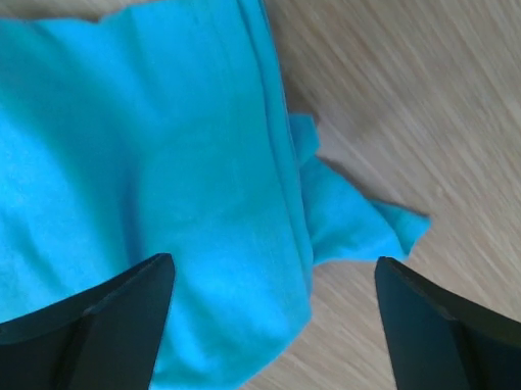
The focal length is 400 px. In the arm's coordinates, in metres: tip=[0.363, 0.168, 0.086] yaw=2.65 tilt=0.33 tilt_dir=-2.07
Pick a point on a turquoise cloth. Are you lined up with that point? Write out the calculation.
Turquoise cloth: pixel (131, 136)
Going straight down, the gripper lands at: (272, 223)
Offset right in the picture ≈ -0.062 m
Offset up in the picture ≈ 0.031 m
Picture right, in the arm's axes = (cos(yaw), sin(yaw)) = (cos(2.65), sin(2.65)) = (-0.882, 0.472)
Picture up, in the arm's axes = (-sin(yaw), cos(yaw)) = (-0.472, -0.882)
Move = offset right · picture right + offset up · picture up = -0.062 · (-0.882, 0.472) + 0.031 · (-0.472, -0.882) = (0.040, -0.057) m
Target = tip + move = (0.363, 0.168) + (0.040, -0.057) = (0.403, 0.111) m
Length of the move = √(0.040² + (-0.057)²) = 0.070 m
Lined up (within 0.02 m)? 0.070 ≥ 0.02, so no
